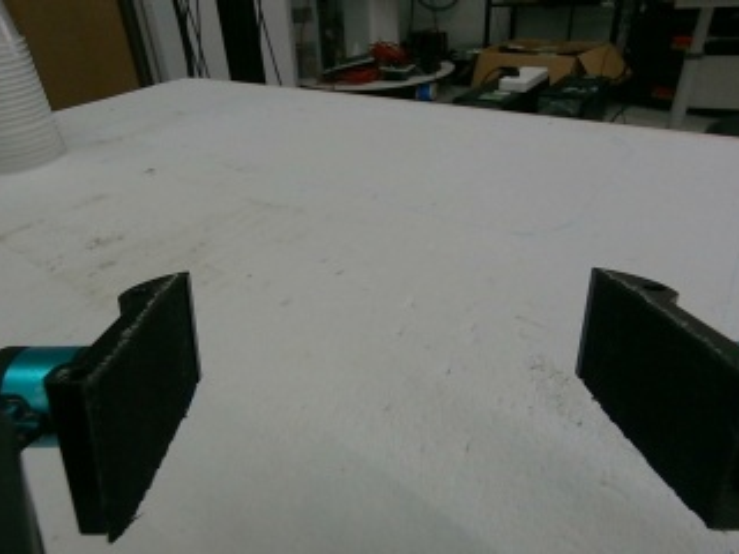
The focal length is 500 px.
Input: quick q: the surface at (x=518, y=271) under 100 mm from the cam?
Output: No.
Input: I want the one farther from the camera, the surface at (x=227, y=402) or the surface at (x=95, y=398).
Output: surface at (x=227, y=402)
Input: Estimate the distance from the camera to the surface at (x=502, y=102). Measure in mm. Number only.
Output: 1476
Input: What distance separates the surface at (x=317, y=54) from the camera in mm? Number only.
Output: 3008
Input: Need depth of the surface at (x=433, y=319) from the camera. Measure in mm. Number only.
Output: 211
Input: Determine the distance from the surface at (x=433, y=319) to the surface at (x=518, y=271). Measure in mm. Number only.
Output: 55
